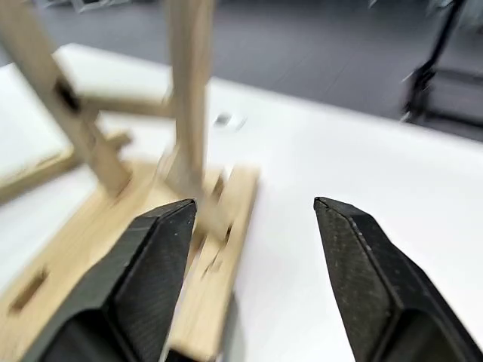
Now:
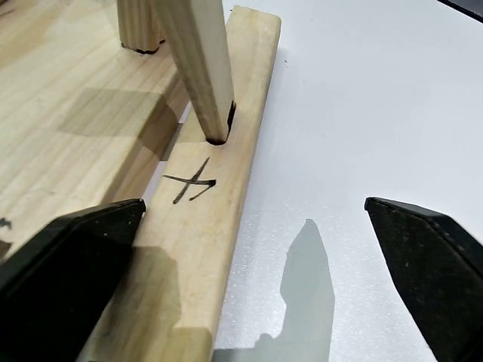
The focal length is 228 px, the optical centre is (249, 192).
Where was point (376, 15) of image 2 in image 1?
[321, 146]
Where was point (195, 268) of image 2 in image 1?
[203, 317]
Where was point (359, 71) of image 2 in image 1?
[305, 190]
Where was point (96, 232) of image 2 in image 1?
on the gripper
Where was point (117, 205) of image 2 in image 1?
on the gripper
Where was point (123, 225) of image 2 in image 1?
on the gripper
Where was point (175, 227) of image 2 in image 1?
[195, 298]
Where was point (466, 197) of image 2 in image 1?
hidden
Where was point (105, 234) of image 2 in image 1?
on the gripper
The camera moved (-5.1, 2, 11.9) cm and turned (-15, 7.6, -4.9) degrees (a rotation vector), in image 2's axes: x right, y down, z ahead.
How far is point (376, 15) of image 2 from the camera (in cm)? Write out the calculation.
Match in image 1: (321, 146)
Lens distortion: small
Without the rotation = (321, 146) rotated by (15, -7.6, 4.9) degrees = (300, 87)
Shift in x = 300 - 376 = -76 px
Pixels from centre = 300 - 249 = 51 px
Depth = (focal length * move right - pixels from centre * move ahead) / shift = (228 * (-5.1) - 51 * 11.9) / (-76) = (-1162.8 - 606.9) / (-76) = -1769.7 / (-76) = 23.3 cm
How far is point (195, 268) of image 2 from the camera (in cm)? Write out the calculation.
Match in image 1: (203, 317)
Lens distortion: small
Without the rotation = (203, 317) rotated by (15, -7.6, 4.9) degrees = (169, 246)
Shift in x = 169 - 195 = -26 px
Pixels from centre = 169 - 249 = -80 px
Depth = (focal length * move right - pixels from centre * move ahead) / shift = (228 * (-5.1) - (-80) * 11.9) / (-26) = (-1162.8 - (-952)) / (-26) = -210.8 / (-26) = 8.1 cm
